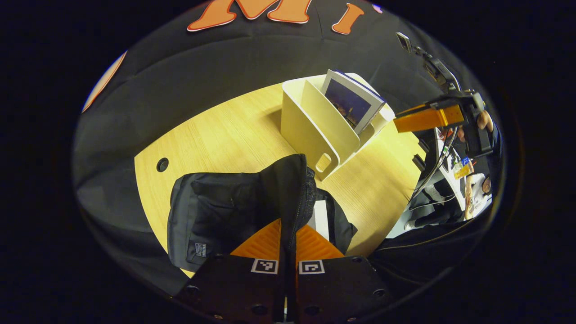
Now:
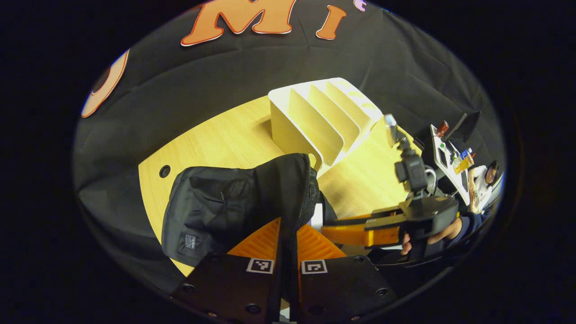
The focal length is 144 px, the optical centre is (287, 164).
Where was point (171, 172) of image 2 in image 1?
[169, 165]
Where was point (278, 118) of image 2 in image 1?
[290, 111]
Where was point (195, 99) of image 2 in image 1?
[198, 86]
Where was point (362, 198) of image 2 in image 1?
[369, 199]
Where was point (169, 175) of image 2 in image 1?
[168, 170]
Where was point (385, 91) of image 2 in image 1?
[393, 89]
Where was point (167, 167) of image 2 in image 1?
[165, 160]
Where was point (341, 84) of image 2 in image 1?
[357, 80]
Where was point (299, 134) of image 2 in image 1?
[314, 130]
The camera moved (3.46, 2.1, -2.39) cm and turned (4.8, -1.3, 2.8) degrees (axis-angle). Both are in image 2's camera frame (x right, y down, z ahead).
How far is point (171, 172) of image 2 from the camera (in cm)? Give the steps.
In image 1: (169, 165)
Lens distortion: too large to triangulate
Estimated depth ≈ 38.7 cm
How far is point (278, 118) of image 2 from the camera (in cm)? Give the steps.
In image 1: (290, 111)
Lens distortion: too large to triangulate
Estimated depth ≈ 34.1 cm
